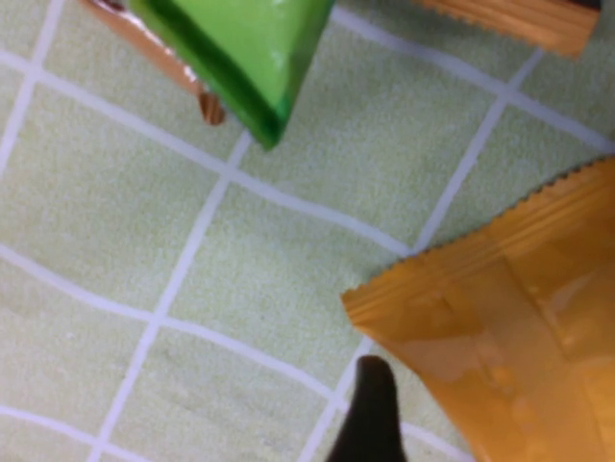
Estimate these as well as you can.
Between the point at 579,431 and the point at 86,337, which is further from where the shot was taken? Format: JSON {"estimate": "point at 86,337"}
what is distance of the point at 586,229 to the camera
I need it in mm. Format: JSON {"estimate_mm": 125}
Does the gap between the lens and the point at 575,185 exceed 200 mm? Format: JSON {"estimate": false}
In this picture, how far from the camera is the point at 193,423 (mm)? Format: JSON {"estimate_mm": 149}
